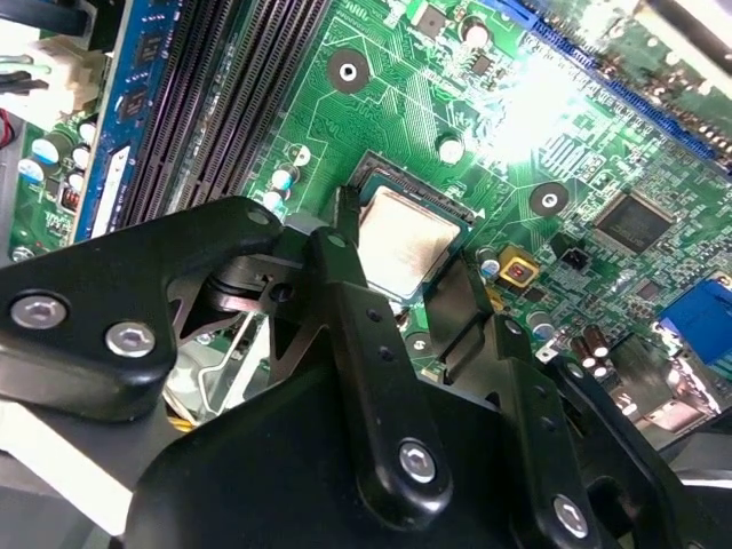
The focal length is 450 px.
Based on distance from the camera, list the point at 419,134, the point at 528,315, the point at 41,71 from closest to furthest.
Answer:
1. the point at 41,71
2. the point at 419,134
3. the point at 528,315

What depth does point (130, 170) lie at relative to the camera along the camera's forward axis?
14.1cm

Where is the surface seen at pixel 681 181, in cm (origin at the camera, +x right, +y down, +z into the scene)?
(10.0, -2.9, 14.1)

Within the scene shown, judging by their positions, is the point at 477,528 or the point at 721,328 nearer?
the point at 477,528

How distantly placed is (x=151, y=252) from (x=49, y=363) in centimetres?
2.9

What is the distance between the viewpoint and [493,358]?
110mm

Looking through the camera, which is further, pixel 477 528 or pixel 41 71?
pixel 41 71

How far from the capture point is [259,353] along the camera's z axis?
0.17 metres

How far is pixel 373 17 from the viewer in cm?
12.1

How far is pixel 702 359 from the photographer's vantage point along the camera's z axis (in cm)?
14.9

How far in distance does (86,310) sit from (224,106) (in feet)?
0.28

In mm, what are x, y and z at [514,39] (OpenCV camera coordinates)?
(41, -63, 122)

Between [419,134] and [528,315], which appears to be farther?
[528,315]

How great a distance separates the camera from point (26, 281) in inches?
2.56

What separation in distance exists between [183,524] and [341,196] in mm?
105

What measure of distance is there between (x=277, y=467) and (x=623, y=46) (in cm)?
8.6

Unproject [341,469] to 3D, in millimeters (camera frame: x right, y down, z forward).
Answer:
(-3, 28, 65)

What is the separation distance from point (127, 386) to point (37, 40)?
0.335 feet

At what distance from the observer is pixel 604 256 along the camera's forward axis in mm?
158

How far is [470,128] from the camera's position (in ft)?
0.45

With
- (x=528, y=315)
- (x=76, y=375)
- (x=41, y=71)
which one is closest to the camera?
(x=76, y=375)

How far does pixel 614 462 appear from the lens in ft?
0.33

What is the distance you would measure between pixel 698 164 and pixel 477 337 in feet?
0.29
